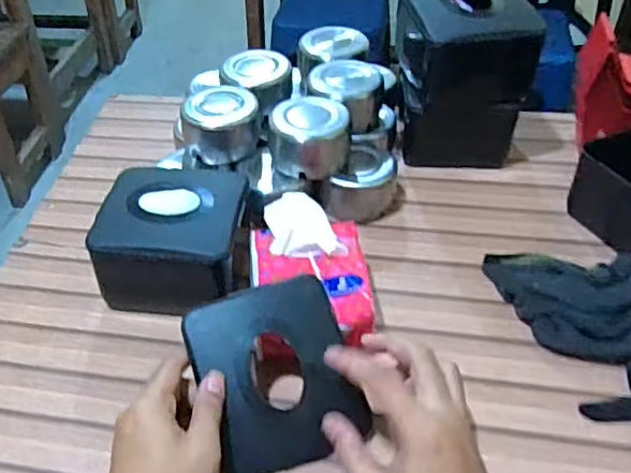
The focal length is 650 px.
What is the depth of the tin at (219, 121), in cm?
68.2
